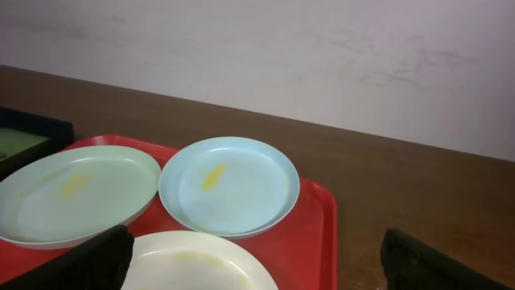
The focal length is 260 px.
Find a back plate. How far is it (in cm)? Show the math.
Position in the image: (229, 187)
Endpoints: (159, 187), (299, 187)
Span in the image = 299 - 159 = 140 px
Real span ≈ 18.3 cm
Distance from the camera = focal length * real span / span in the image = 260 * 18.3 / 140 = 34.0 cm
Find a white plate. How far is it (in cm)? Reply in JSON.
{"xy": [202, 262], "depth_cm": 26.6}
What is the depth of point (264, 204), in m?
0.343
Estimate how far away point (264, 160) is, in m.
0.407
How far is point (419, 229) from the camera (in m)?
0.346
